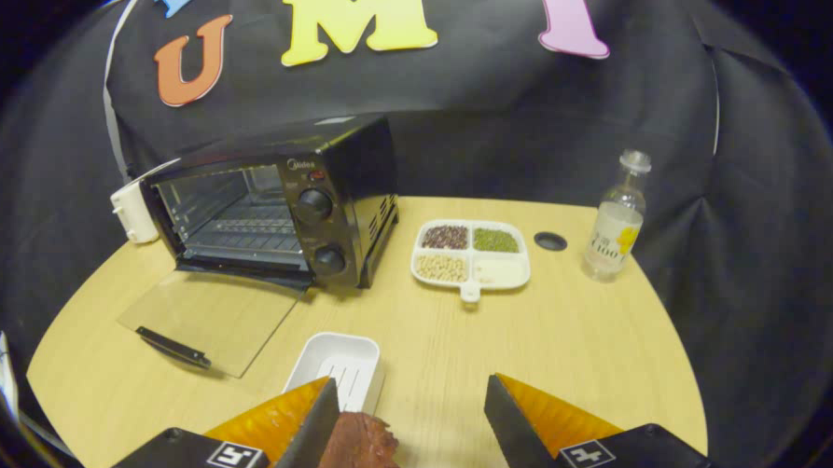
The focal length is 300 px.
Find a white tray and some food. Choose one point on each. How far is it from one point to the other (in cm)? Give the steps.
White tray: at (499, 270), depth ≈ 38.0 cm
Food: at (440, 268), depth ≈ 38.9 cm
Difference in the image plane ≈ 7.6 cm
Depth difference = 38.9 - 38.0 = 0.9 cm
Total distance = √(difference in the image plane² + depth difference²) = √(7.6² + 0.9²) = 7.7 cm
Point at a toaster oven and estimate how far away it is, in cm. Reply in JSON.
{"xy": [270, 207], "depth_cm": 49.3}
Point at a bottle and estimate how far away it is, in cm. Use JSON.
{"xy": [623, 202], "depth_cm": 28.6}
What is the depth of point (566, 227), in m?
0.472
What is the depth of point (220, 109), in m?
0.553
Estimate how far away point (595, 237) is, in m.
0.338
